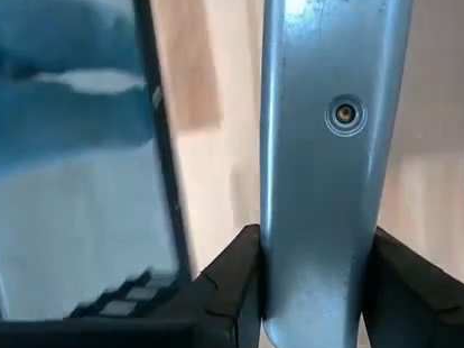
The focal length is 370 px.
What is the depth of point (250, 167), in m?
0.290
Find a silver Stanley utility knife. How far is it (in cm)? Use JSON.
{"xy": [336, 26], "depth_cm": 7.1}
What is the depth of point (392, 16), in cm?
7.0
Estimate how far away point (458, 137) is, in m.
0.233
